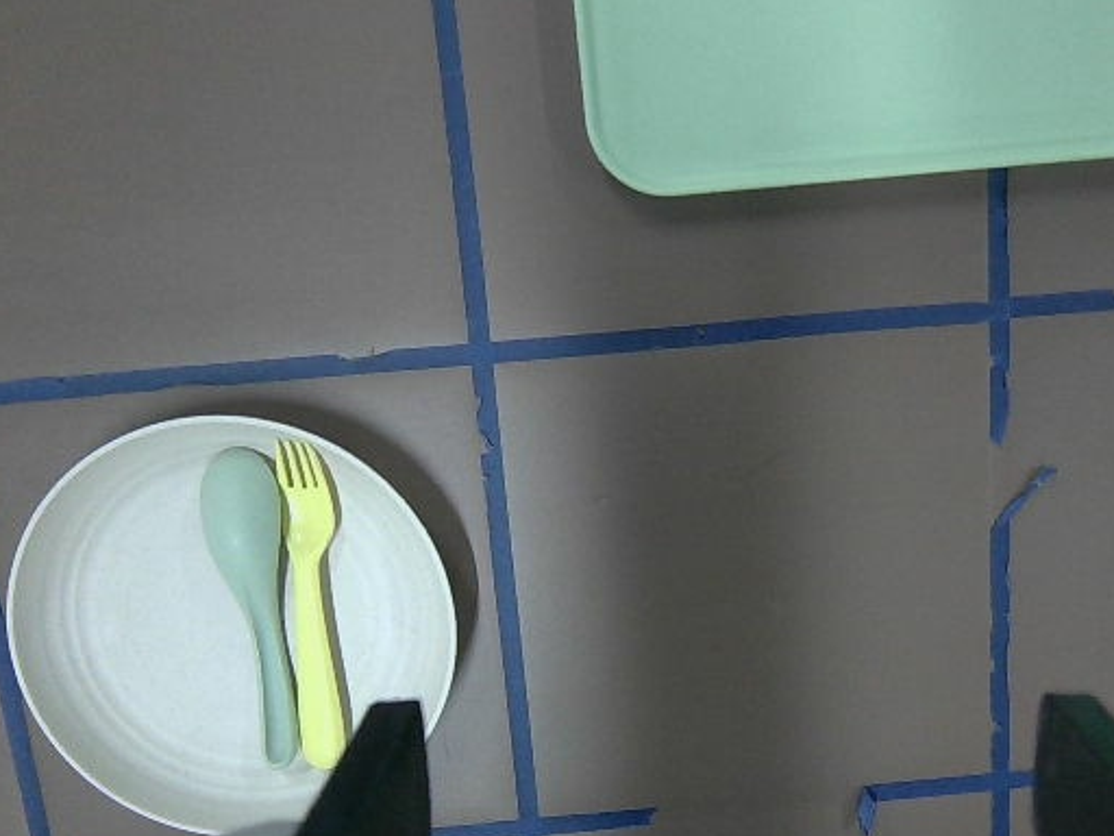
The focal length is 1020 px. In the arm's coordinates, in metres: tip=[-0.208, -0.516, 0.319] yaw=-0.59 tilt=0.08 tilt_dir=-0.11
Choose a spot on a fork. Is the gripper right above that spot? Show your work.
Fork: pixel (301, 471)
Going straight down, the gripper lands at: (647, 445)
Offset right in the image ≈ -0.158 m
Offset up in the image ≈ -0.007 m
Image right, in the arm's axes = (cos(yaw), sin(yaw)) = (cos(-0.59), sin(-0.59)) = (0.831, -0.556)
Image up, in the arm's axes = (-sin(yaw), cos(yaw)) = (0.556, 0.831)
Move = offset right × image right + offset up × image up = -0.158 × (0.831, -0.556) + (-0.007) × (0.556, 0.831) = (-0.135, 0.082) m
New position = tip + move = (-0.208, -0.516) + (-0.135, 0.082) = (-0.343, -0.434) m
Distance to move = √((-0.135)² + 0.082²) = 0.158 m
Lined up (within 0.02 m)? 0.158 ≥ 0.02, so no
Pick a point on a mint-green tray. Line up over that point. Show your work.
Mint-green tray: pixel (736, 72)
Going straight down, the gripper lands at: (647, 445)
Offset right in the image ≈ 0.041 m
Offset up in the image ≈ 0.163 m
Image right, in the arm's axes = (cos(yaw), sin(yaw)) = (cos(-0.59), sin(-0.59)) = (0.831, -0.556)
Image up, in the arm's axes = (-sin(yaw), cos(yaw)) = (0.556, 0.831)
Move = offset right × image right + offset up × image up = 0.041 × (0.831, -0.556) + 0.163 × (0.556, 0.831) = (0.125, 0.113) m
New position = tip + move = (-0.208, -0.516) + (0.125, 0.113) = (-0.083, -0.403) m
Distance to move = √(0.125² + 0.113²) = 0.169 m
Lined up before moving (within 0.02 m)? 0.169 ≥ 0.02, so no
